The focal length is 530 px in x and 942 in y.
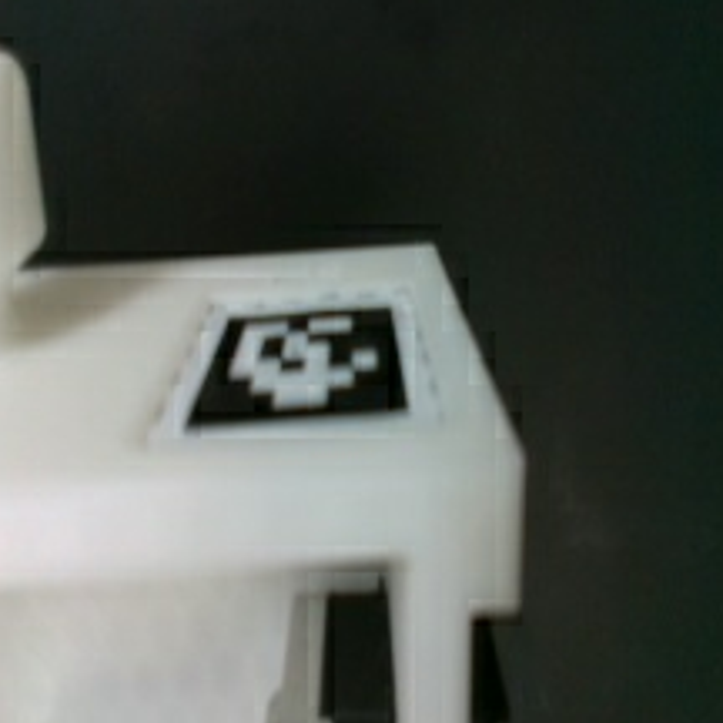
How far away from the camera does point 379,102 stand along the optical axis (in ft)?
0.382

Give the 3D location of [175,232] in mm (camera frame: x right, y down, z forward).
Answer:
(-42, -17, 121)

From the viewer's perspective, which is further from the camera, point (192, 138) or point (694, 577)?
point (694, 577)

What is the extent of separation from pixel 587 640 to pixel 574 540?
2.0 cm

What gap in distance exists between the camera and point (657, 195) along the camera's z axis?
0.407ft

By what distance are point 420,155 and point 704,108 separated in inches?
2.58

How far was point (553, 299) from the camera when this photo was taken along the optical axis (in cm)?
12.8

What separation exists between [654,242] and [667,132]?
0.015 meters

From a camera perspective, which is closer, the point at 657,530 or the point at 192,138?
the point at 192,138

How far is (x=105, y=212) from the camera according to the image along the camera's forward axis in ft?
0.392

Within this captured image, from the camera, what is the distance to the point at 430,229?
0.123 meters

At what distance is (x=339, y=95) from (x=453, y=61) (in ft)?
0.083

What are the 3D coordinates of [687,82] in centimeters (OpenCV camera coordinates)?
(7.4, -3.6, 11.9)

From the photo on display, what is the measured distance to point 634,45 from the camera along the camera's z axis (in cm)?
11.7

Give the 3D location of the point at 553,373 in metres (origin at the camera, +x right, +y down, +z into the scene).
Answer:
(0.048, 0.002, 0.132)

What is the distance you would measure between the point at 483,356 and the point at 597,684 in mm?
69

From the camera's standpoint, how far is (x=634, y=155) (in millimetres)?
122

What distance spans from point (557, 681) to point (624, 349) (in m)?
0.058

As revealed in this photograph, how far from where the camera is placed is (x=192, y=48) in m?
0.113

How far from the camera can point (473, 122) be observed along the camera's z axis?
0.388ft

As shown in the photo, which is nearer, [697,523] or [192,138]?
[192,138]
